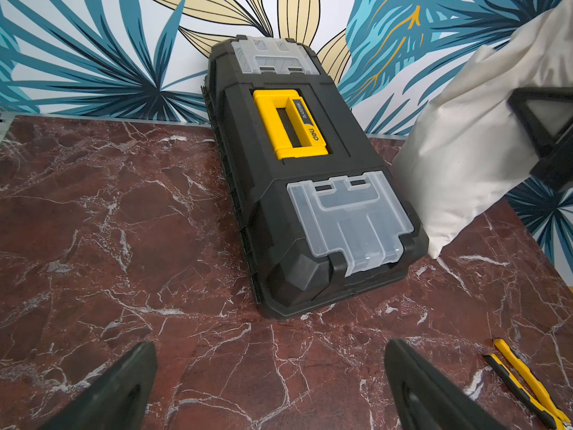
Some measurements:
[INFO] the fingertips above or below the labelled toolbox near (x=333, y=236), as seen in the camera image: below
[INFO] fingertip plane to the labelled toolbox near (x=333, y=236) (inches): 5.7
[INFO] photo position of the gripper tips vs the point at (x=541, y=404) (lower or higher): higher
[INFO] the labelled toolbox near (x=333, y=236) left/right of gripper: right
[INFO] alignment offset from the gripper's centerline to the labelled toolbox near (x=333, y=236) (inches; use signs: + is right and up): (2.5, -1.6)
